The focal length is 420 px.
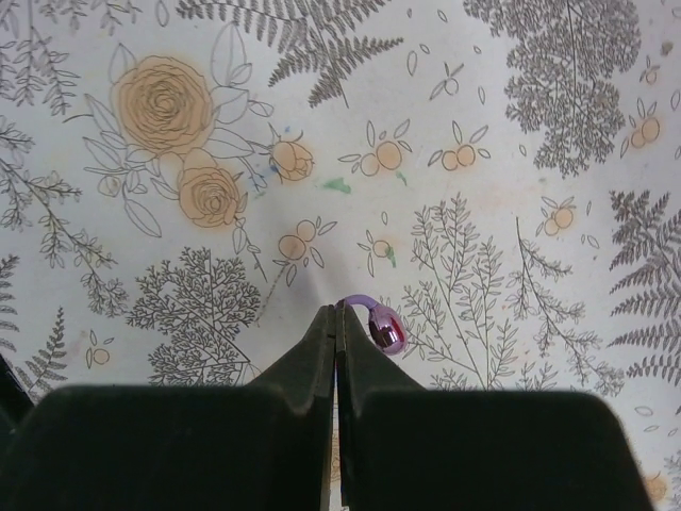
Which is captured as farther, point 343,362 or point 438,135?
point 438,135

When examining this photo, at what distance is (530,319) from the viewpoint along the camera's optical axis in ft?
0.710

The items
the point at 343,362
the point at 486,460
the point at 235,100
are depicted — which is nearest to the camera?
the point at 486,460

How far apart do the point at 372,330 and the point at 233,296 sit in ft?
0.258

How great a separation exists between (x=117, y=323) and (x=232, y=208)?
2.95 inches

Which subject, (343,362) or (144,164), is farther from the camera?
(144,164)

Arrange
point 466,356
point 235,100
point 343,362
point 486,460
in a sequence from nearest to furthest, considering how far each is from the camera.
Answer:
point 486,460, point 343,362, point 235,100, point 466,356

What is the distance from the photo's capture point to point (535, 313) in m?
0.216

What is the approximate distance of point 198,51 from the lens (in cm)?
17.2

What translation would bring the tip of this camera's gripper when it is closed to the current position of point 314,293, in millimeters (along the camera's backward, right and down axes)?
(-50, -11, -3)

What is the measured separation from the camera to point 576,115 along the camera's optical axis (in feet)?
0.649

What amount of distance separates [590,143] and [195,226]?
191mm

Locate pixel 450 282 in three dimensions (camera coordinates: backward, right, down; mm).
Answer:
(-207, 54, 11)

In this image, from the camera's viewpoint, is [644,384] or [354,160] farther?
[644,384]

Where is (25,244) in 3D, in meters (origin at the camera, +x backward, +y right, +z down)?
(-0.178, -0.136, -0.007)

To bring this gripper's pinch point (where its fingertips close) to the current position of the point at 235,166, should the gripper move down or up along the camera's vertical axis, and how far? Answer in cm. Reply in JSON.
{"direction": "up", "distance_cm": 6.0}

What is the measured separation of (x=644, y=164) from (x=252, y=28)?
19.8 centimetres

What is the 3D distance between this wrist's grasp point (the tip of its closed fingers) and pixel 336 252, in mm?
52

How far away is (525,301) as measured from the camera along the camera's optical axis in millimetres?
214

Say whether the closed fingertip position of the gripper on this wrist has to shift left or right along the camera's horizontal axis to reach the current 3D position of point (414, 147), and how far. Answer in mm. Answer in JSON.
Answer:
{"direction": "right", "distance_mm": 35}

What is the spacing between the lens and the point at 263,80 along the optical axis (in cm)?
17.7

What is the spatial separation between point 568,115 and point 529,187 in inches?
1.50

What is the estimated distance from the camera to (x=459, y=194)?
0.650ft

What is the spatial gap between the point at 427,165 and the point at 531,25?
0.078 metres

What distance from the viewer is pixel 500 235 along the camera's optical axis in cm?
20.5

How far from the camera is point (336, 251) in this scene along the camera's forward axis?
7.73 inches

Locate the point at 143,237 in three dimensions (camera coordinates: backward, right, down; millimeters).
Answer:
(-184, -87, -10)
